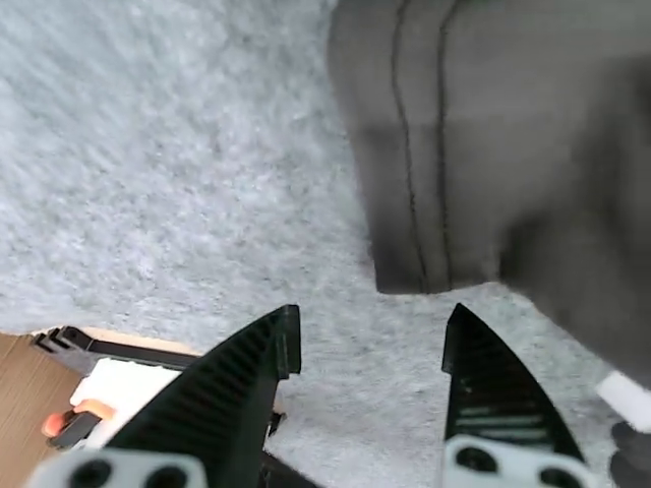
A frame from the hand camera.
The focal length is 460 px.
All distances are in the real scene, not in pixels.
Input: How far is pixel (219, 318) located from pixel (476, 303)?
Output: 9.6 cm.
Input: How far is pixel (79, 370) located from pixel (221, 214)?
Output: 16.4 cm.
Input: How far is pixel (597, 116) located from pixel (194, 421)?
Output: 9.7 cm.
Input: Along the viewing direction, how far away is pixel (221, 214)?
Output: 13.6 cm.
